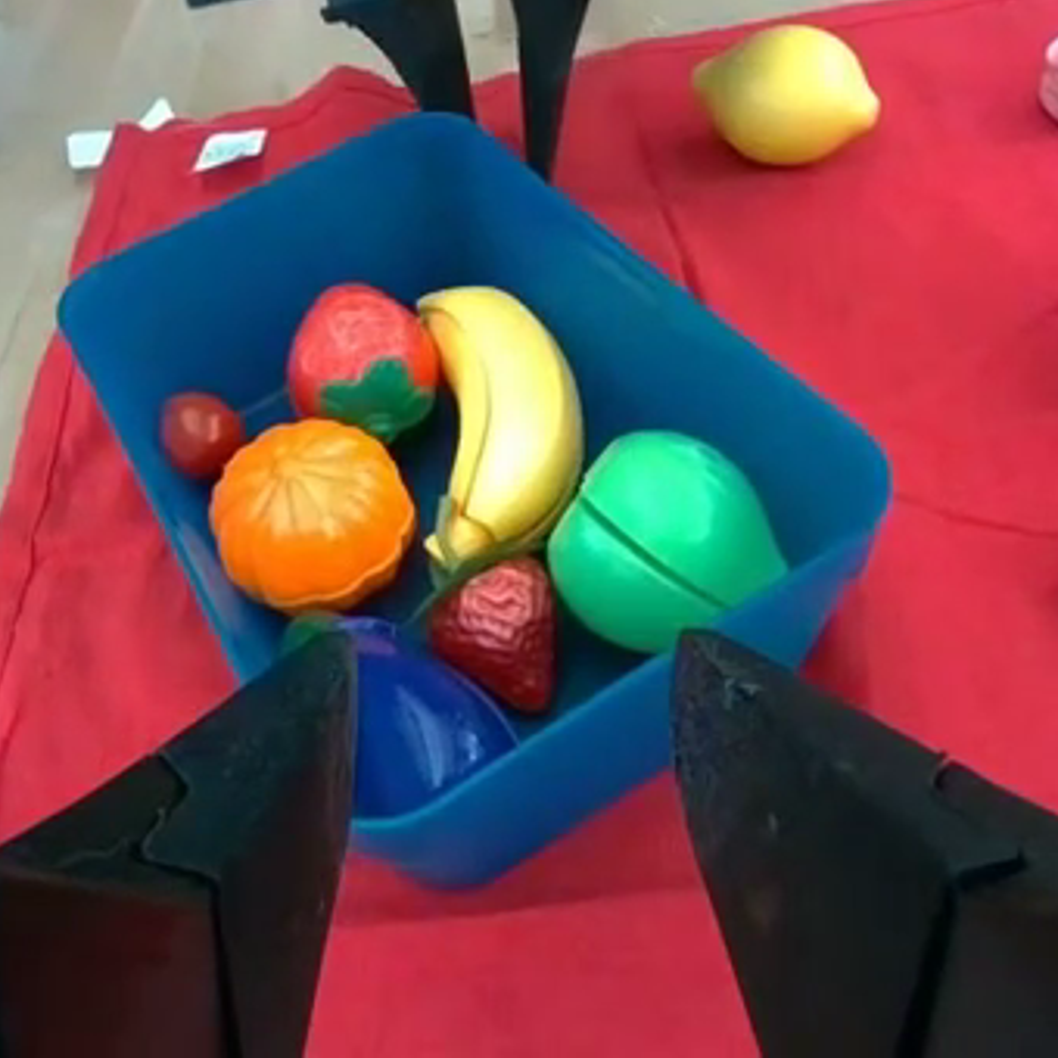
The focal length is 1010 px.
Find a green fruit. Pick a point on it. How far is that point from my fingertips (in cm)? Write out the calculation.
Where the fingertips would meet: pixel (521, 684), depth ≈ 11.0 cm
Green fruit: pixel (664, 536), depth ≈ 21.1 cm
Forward = object depth − fingertip depth = 21.1 − 11.0 = 10.1 cm
Right of the fingertips ≈ 3.9 cm
Down from the fingertips ≈ -1.3 cm
Distance = √(forward² + right² + down²) = √(10.1² + 3.9² + (-1.3)²) = 10.9 cm
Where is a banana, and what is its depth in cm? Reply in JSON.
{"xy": [511, 409], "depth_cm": 26.1}
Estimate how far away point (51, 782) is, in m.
0.25
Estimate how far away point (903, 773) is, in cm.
7.2
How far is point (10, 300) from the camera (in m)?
0.39
